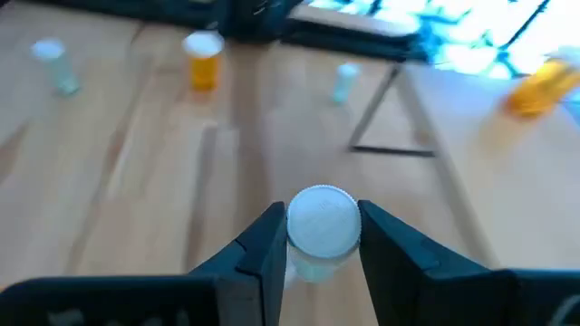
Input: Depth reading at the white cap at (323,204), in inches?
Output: 4.0 inches
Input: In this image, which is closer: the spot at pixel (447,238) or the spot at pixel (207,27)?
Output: The spot at pixel (447,238)
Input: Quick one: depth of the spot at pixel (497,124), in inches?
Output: 10.8 inches
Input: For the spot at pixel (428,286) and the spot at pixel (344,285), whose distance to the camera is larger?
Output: The spot at pixel (344,285)
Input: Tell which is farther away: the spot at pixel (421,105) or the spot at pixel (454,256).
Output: The spot at pixel (421,105)
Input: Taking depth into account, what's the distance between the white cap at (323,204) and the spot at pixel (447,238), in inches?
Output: 12.9 inches
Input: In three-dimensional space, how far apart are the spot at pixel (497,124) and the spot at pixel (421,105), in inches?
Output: 3.0 inches
